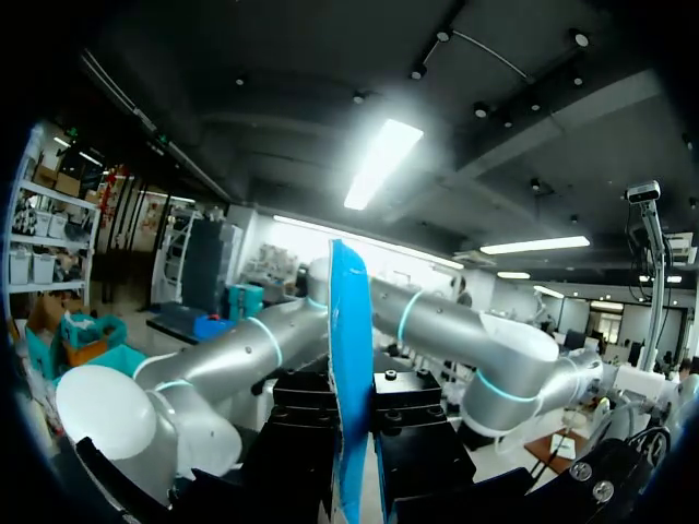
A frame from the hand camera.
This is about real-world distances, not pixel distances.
| point-to-point distance the spot at pixel (x=205, y=242)–the spot at pixel (x=324, y=141) | 2.12 metres |
| farther from viewpoint the spot at pixel (x=205, y=242) vs the spot at pixel (x=401, y=180) | the spot at pixel (x=401, y=180) |
| more distant of the spot at pixel (x=265, y=91) / the spot at pixel (x=200, y=120) | the spot at pixel (x=200, y=120) |
| the spot at pixel (x=464, y=217) distance from lens | 3.80 metres |
| nearer of the spot at pixel (x=485, y=431) and the spot at pixel (x=324, y=141) | the spot at pixel (x=485, y=431) |
